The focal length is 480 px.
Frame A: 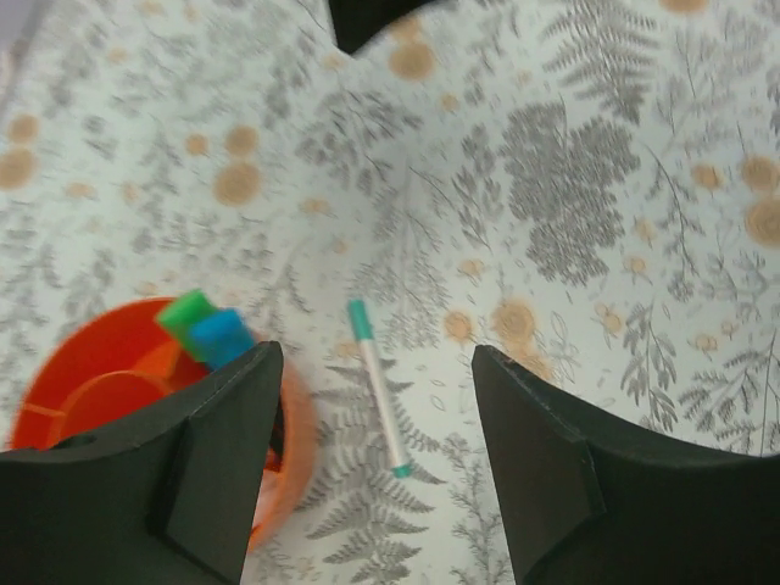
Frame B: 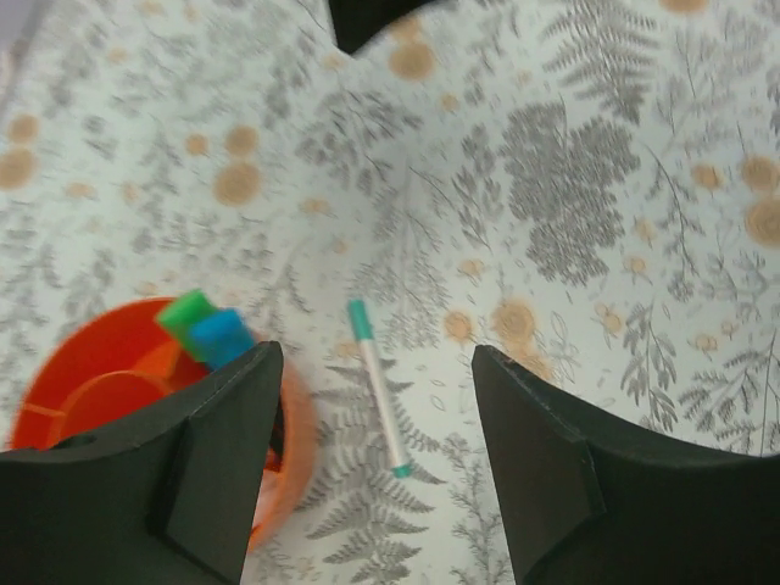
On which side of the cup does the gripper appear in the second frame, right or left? Right.
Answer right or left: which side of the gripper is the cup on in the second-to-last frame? Left.
